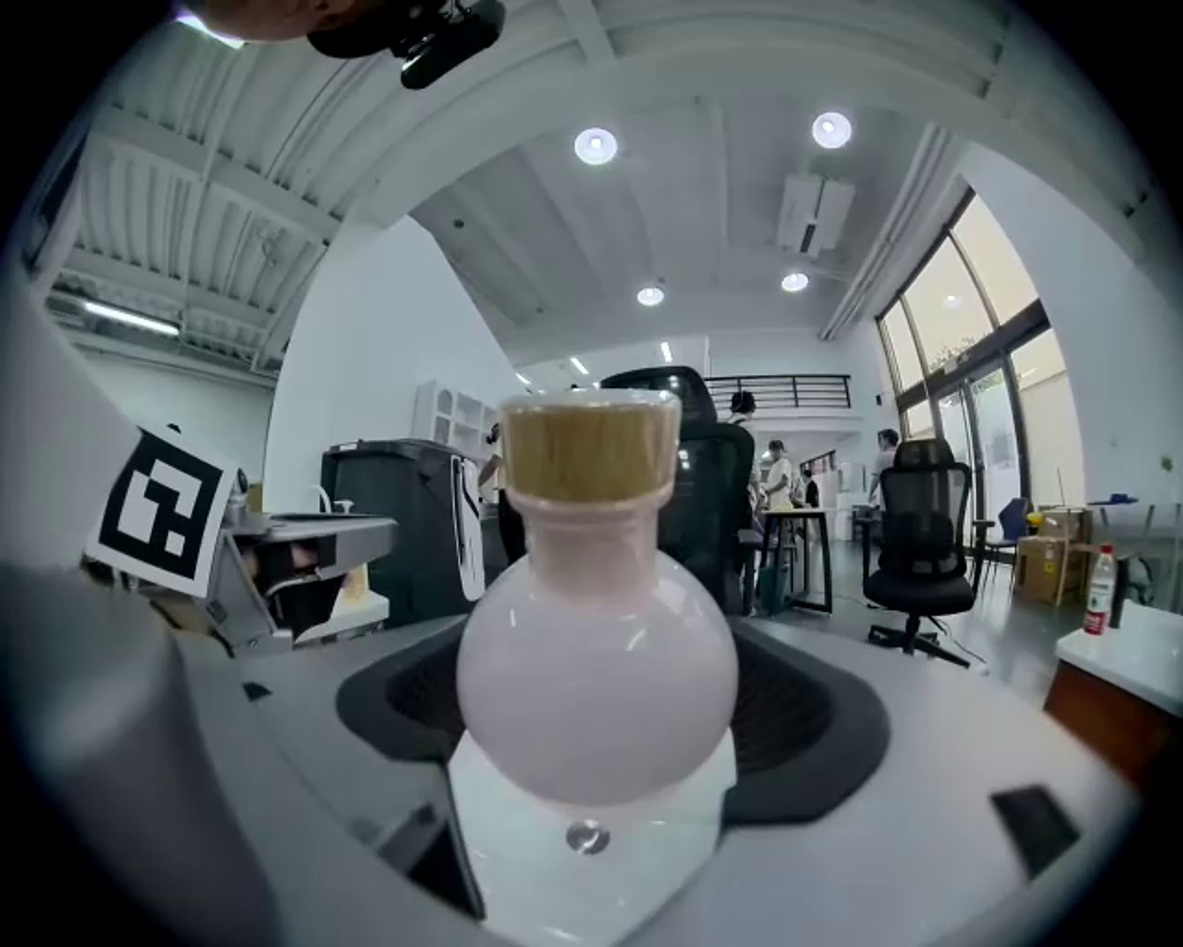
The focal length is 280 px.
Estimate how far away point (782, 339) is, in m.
5.611
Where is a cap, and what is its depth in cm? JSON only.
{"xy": [594, 452], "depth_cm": 4.7}
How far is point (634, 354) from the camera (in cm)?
668.7
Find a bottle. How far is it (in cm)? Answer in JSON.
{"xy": [597, 676], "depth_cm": 4.7}
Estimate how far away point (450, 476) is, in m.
1.252
